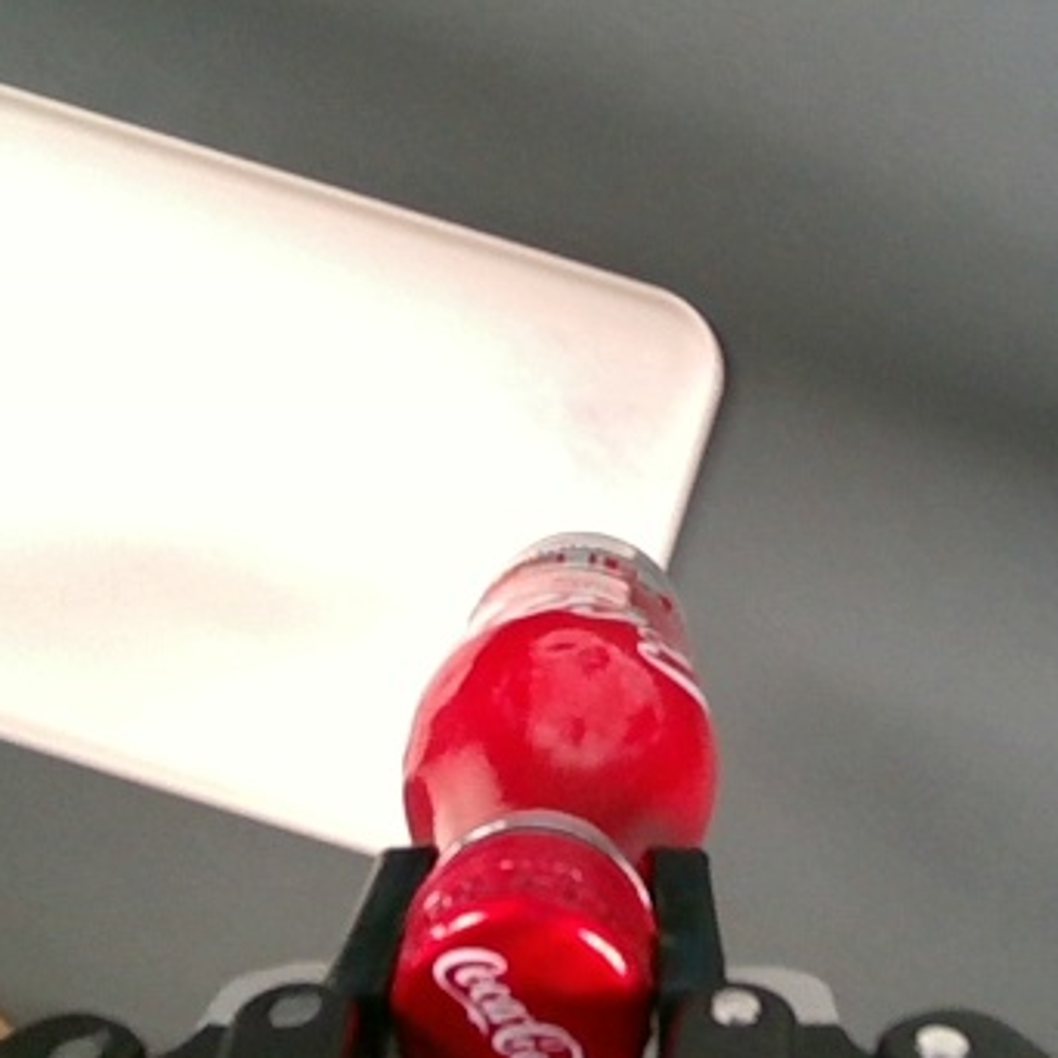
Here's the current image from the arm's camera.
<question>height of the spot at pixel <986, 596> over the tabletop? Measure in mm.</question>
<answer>Roughly 0 millimetres</answer>
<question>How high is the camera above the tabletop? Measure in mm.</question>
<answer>Roughly 515 millimetres</answer>
